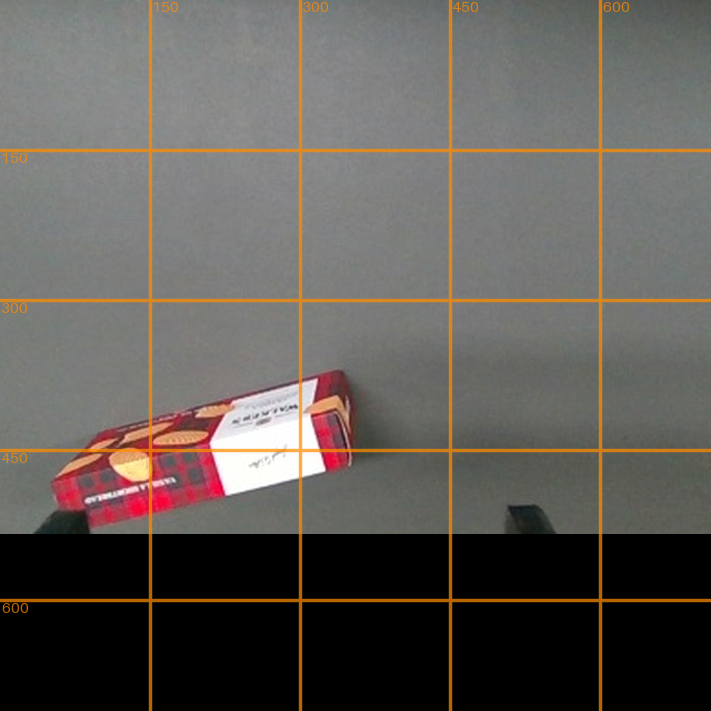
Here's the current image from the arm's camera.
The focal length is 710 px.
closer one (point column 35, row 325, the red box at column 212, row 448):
The red box at column 212, row 448
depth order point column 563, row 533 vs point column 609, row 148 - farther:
Point column 563, row 533
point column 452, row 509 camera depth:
58.2 centimeters
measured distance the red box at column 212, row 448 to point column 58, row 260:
20.9 centimeters
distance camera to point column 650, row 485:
57.7 centimeters
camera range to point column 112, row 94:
53.5 centimeters
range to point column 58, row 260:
55.3 centimeters
